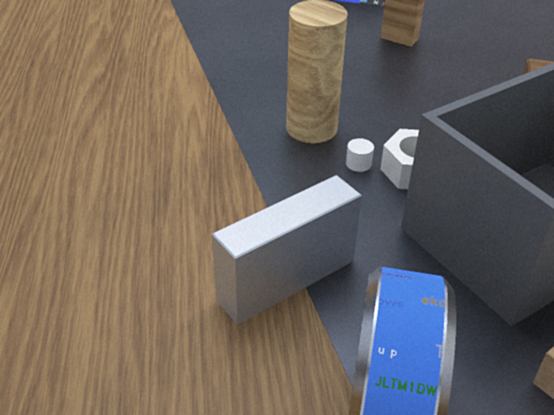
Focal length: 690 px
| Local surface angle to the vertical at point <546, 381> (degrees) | 0 |
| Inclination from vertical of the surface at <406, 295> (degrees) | 82 |
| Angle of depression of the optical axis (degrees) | 42 |
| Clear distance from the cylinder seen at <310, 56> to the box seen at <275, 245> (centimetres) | 10 |
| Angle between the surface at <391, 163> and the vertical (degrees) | 0 |
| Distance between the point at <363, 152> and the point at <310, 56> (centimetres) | 7 |
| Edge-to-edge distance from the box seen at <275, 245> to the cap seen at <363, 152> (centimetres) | 7 |
